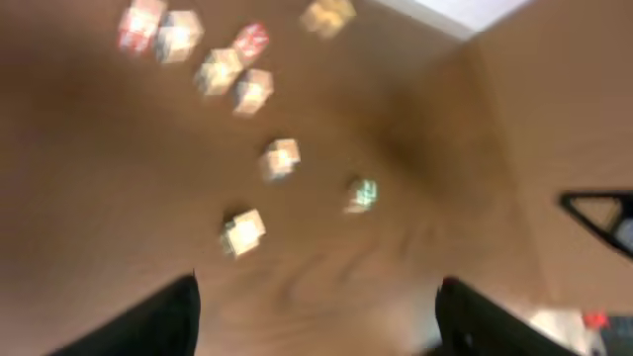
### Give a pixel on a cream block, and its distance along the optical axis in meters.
x=242, y=232, 0.354 m

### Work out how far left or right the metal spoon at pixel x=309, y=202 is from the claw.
not in view

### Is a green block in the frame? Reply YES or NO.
YES

